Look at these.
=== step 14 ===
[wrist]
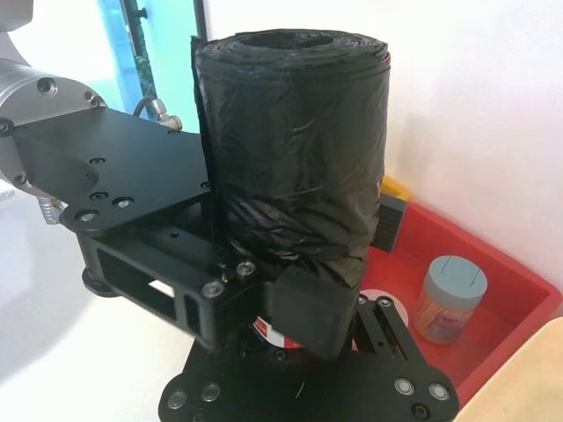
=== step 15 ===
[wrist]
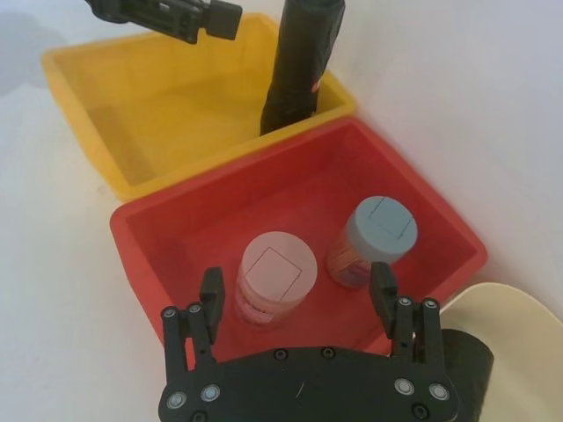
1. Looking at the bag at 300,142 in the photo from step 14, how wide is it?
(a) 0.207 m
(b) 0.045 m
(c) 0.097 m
b
